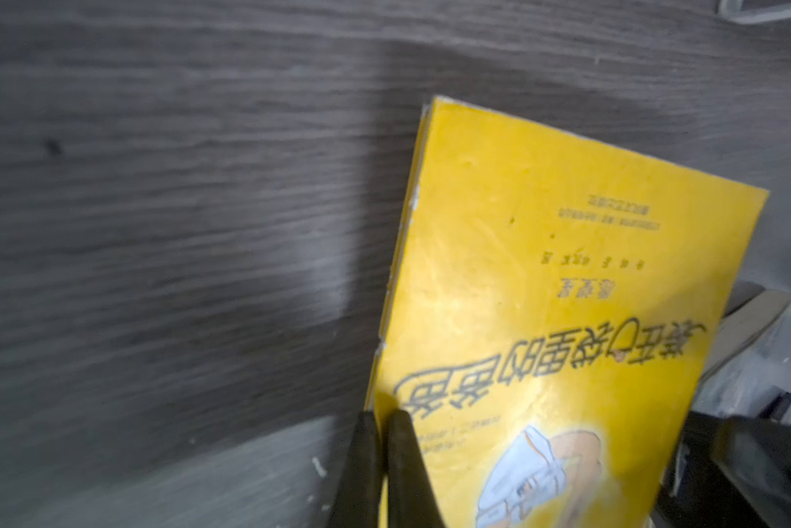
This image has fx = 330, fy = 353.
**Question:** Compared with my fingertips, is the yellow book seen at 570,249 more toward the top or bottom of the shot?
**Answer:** The yellow book seen at 570,249 is closer to the top edge than the fingertips.

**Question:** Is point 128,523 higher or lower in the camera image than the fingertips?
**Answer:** In the camera image, point 128,523 appears lower than the fingertips.

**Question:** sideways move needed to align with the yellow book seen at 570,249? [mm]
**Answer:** Approximately 56 millimetres right.

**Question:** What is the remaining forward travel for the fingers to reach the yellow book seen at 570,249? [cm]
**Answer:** Close to 2.2 centimetres.

